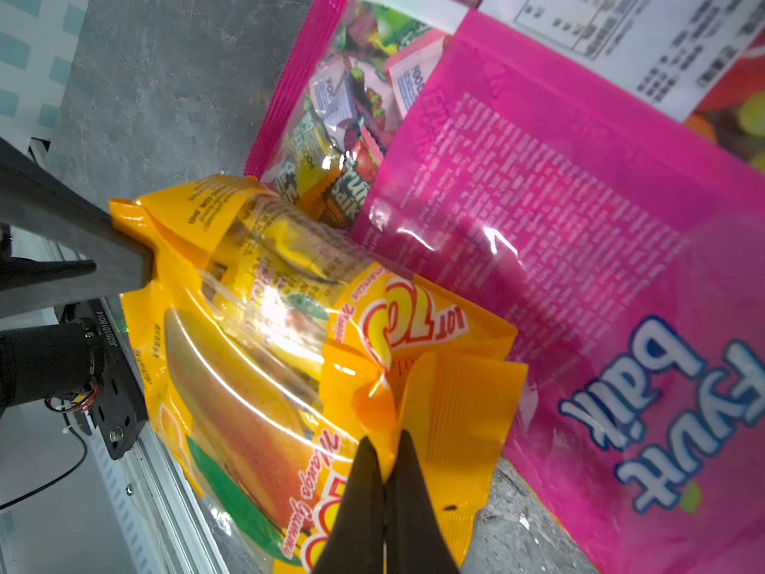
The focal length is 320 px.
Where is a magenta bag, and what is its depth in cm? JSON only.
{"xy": [666, 271], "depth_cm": 9.2}
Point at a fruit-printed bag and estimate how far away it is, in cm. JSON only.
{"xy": [293, 345], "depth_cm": 9.9}
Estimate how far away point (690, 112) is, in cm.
8.6
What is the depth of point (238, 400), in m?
0.113
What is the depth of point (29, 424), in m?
0.432
